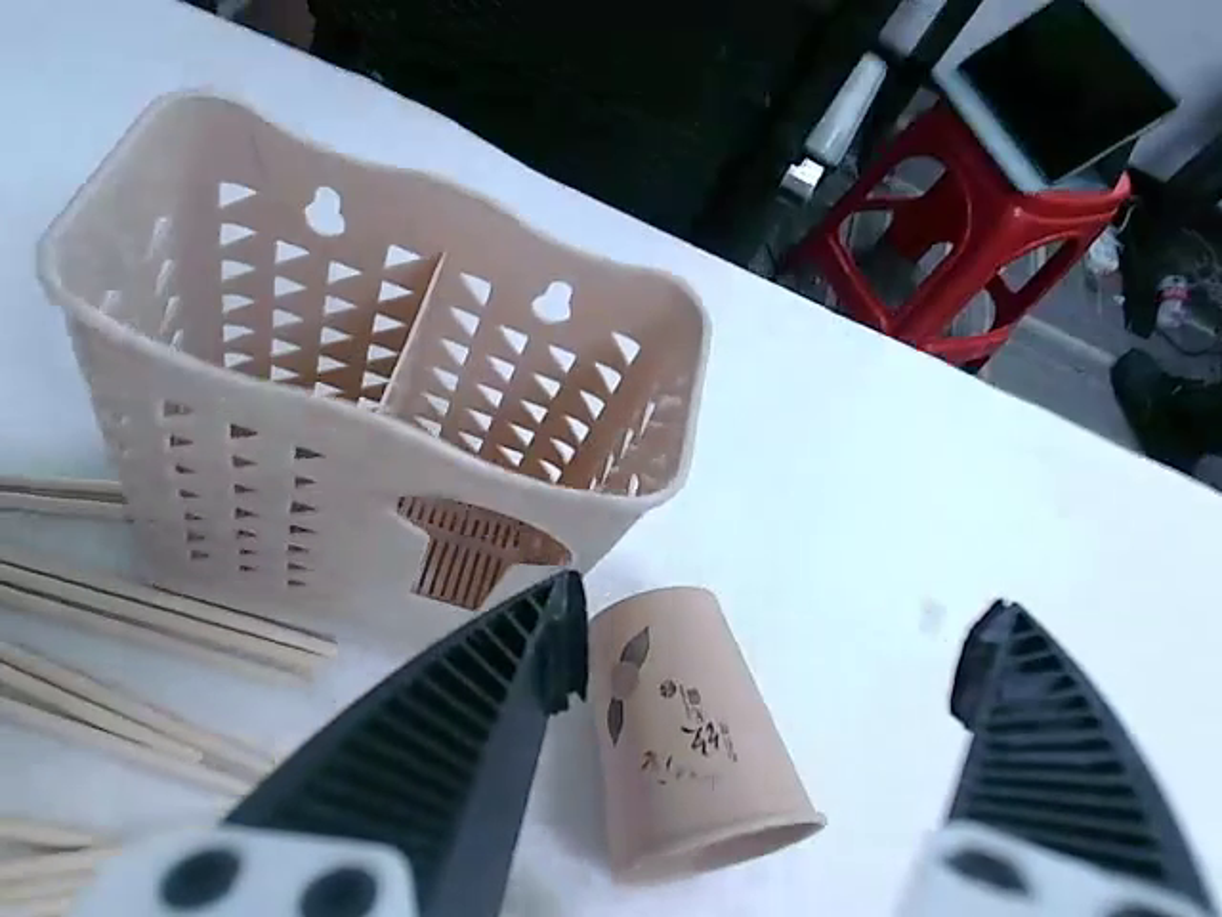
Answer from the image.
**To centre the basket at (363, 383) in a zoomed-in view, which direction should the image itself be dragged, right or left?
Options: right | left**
right

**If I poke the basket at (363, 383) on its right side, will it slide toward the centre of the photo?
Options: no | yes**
no

